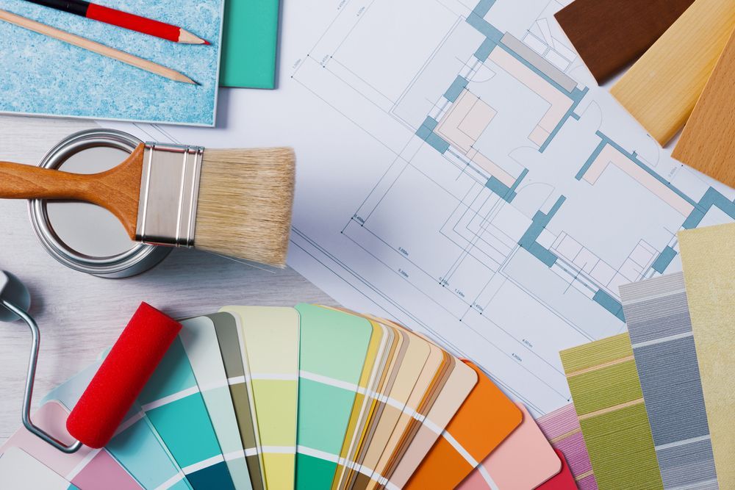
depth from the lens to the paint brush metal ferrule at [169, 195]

About 56.0 cm

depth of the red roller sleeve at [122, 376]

About 60.8 cm

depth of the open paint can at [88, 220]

About 59.7 cm

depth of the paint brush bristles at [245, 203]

About 56.6 cm

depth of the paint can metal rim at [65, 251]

About 58.9 cm

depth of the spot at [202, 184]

About 56.2 cm

